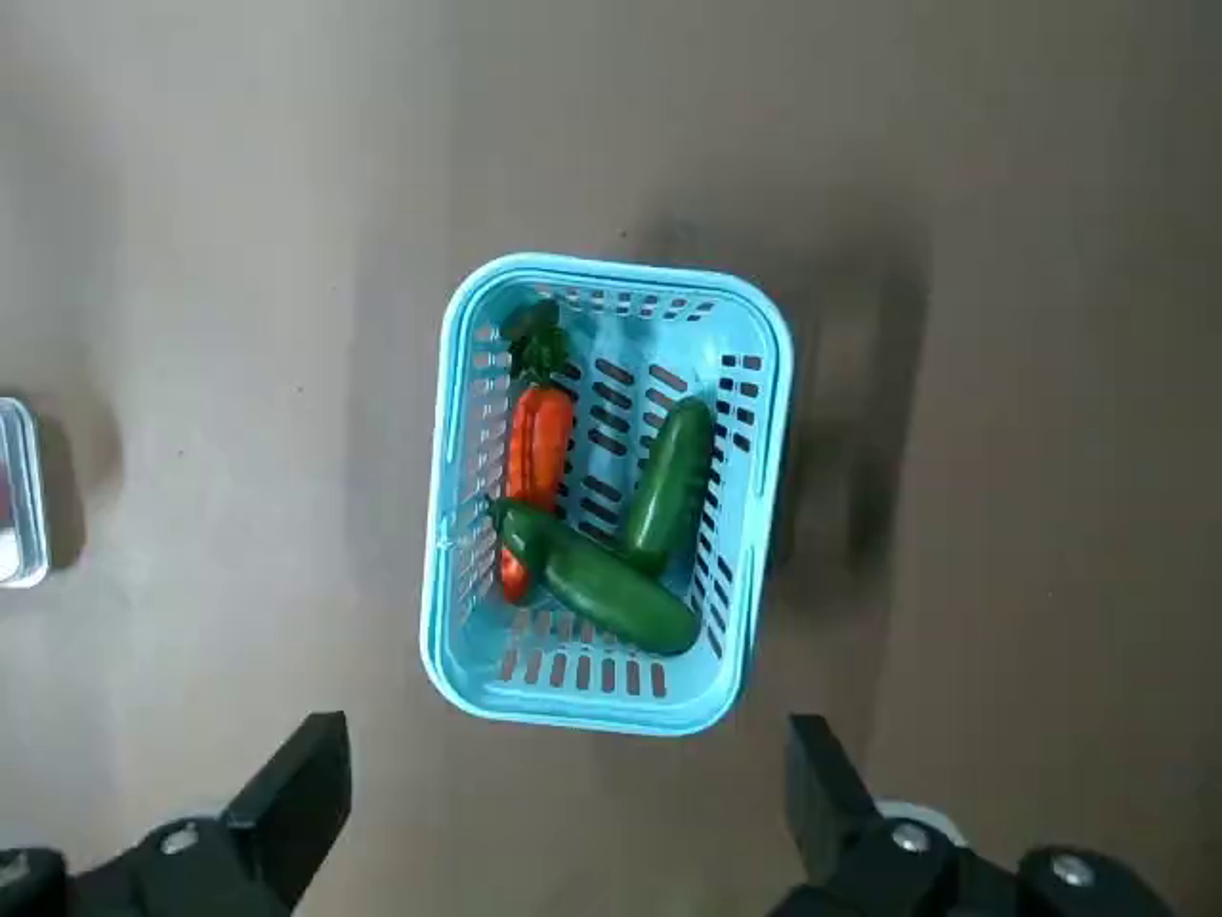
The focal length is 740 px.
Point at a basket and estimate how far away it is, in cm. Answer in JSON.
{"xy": [659, 335], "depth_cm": 56.2}
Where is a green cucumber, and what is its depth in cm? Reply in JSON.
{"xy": [663, 511], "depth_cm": 53.8}
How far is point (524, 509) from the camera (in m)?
0.527
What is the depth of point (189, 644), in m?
0.601
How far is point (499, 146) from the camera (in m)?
0.542
